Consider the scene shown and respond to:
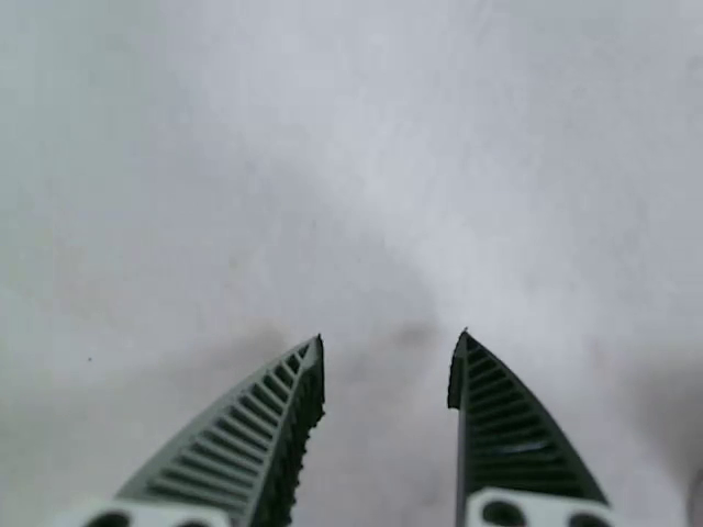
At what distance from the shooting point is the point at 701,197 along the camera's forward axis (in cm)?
14.7

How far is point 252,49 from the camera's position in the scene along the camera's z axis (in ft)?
0.450

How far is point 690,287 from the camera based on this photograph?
0.148 metres

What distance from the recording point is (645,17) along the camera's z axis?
0.470 feet

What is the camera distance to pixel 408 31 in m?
0.140

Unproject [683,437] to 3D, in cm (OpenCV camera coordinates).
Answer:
(9.7, 5.1, 14.5)

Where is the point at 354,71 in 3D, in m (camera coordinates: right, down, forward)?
(0.001, -0.054, 0.139)

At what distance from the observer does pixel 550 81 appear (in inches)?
5.63

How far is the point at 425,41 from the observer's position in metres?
0.141

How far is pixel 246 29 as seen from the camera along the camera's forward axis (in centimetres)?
13.7

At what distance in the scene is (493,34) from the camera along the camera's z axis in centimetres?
14.2
